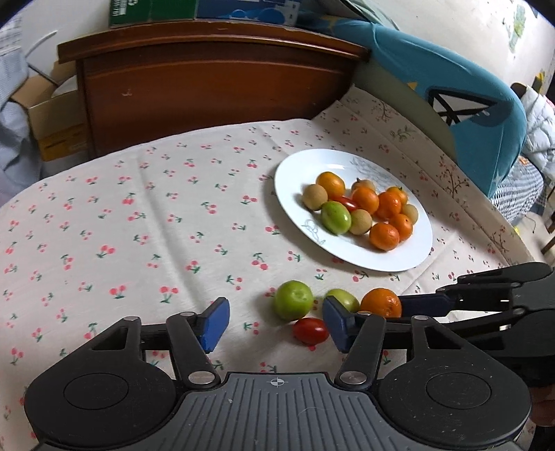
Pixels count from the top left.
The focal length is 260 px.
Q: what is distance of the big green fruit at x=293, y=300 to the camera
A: Approximately 17.6 centimeters.
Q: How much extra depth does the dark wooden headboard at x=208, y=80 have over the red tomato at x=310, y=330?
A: About 13.7 centimeters further away.
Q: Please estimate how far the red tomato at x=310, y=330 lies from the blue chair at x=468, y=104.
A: That's roughly 35.0 centimeters.
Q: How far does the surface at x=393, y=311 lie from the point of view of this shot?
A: Estimated at 17.1 centimeters.
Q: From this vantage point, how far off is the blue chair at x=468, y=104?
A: 24.6 centimeters from the camera.
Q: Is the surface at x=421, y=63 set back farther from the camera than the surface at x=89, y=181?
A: yes
